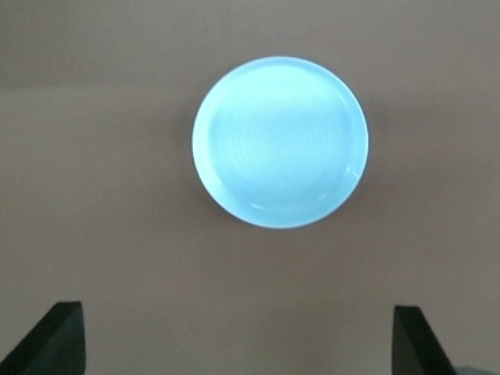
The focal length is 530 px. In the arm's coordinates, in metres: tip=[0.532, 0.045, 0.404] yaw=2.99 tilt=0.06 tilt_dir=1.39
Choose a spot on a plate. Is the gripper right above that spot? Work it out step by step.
Plate: pixel (280, 137)
Going straight down, the gripper lands at: (266, 115)
Offset right in the image ≈ 0.016 m
Offset up in the image ≈ -0.024 m
Image right, in the arm's axes = (cos(yaw), sin(yaw)) = (cos(2.99), sin(2.99)) = (-0.989, 0.151)
Image up, in the arm's axes = (-sin(yaw), cos(yaw)) = (-0.151, -0.989)
Move = offset right × image right + offset up × image up = 0.016 × (-0.989, 0.151) + (-0.024) × (-0.151, -0.989) = (-0.012, 0.026) m
Goal = tip + move = (0.532, 0.045) + (-0.012, 0.026) = (0.520, 0.071) m
Distance to move = √((-0.012)² + 0.026²) = 0.029 m
Lined up (within 0.02 m)? 0.029 ≥ 0.02, so no
